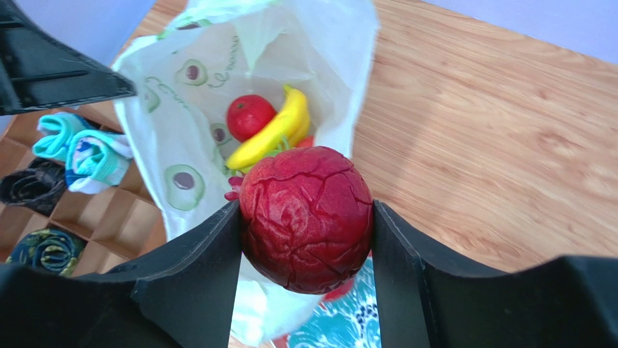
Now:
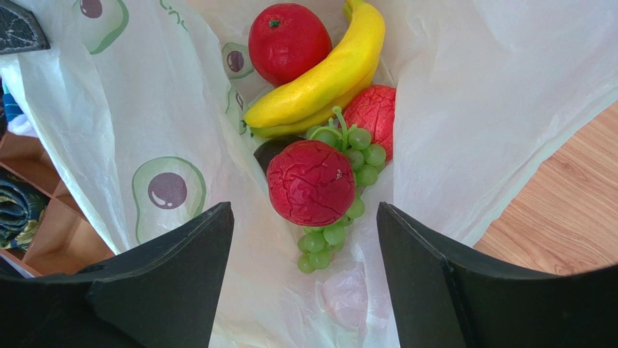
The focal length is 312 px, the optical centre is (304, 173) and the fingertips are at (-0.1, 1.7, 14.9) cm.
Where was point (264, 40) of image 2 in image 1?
[235, 115]
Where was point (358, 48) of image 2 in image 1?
[291, 111]
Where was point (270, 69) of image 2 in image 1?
[239, 132]
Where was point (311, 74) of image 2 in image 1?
[264, 129]
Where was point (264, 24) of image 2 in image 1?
[234, 107]
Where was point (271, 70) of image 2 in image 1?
[240, 132]
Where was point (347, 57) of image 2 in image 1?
[285, 117]
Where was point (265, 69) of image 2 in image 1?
[237, 132]
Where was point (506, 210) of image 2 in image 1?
[412, 204]
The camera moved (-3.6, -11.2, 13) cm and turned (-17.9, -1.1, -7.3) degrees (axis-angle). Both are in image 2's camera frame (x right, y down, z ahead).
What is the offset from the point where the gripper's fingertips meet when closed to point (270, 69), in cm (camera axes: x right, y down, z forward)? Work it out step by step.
Match in image 1: (239, 132)
Lens distortion: small
With the camera's turn undone = (239, 132) rotated by (17.9, 1.1, 7.3) degrees = (252, 17)
Disparity in y = 17 - 69 = -52 px
Pixels from centre = 17 - 173 = -156 px
Depth = (focal length * move down - pixels from centre * move ahead) / disparity = (312 * (-11.2) - (-156) * 13) / (-52) = (-3494.4 - (-2028)) / (-52) = -1466.4 / (-52) = 28.2 cm
Right of the camera = (x - centre x) * depth / focal length = (270 - 304) * 28.2 / 312 = -3.1 cm
Down from the camera = (y - centre y) * depth / focal length = (69 - 173) * 28.2 / 312 = -9.4 cm
Offset = (right, down, depth) - fingertips = (-3.1, -9.4, 28.2) - (-0.1, 1.7, 14.9) = (-3.0, -11.1, 13.3) cm
Is that point where the fingertips would close? no
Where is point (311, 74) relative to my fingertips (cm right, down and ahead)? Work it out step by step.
Match in image 1: (264, 129)
Lens distortion: small
With the camera's turn undone = (264, 129) rotated by (17.9, 1.1, 7.3) degrees = (279, 17)
Disparity in y = 17 - 74 = -57 px
Pixels from centre = 17 - 173 = -156 px
Depth = (focal length * move down - pixels from centre * move ahead) / disparity = (312 * (-11.2) - (-156) * 13) / (-57) = (-3494.4 - (-2028)) / (-57) = -1466.4 / (-57) = 25.7 cm
Right of the camera = (x - centre x) * depth / focal length = (311 - 304) * 25.7 / 312 = 0.6 cm
Down from the camera = (y - centre y) * depth / focal length = (74 - 173) * 25.7 / 312 = -8.2 cm
Offset = (right, down, depth) - fingertips = (0.6, -8.2, 25.7) - (-0.1, 1.7, 14.9) = (0.7, -9.9, 10.8) cm
Is that point where the fingertips would close? no
